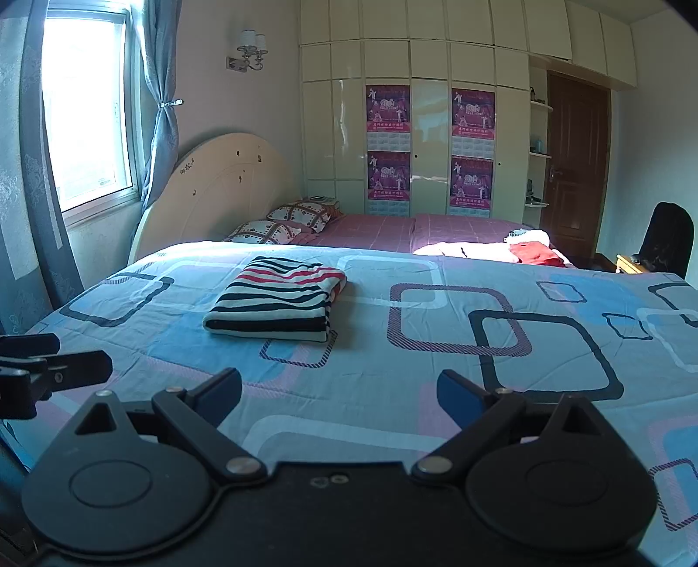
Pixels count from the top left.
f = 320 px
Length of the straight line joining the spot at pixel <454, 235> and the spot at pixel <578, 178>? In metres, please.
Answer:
2.29 m
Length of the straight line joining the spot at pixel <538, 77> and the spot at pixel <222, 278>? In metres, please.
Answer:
3.51 m
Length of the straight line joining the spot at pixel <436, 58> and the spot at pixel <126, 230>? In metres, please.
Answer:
2.68 m
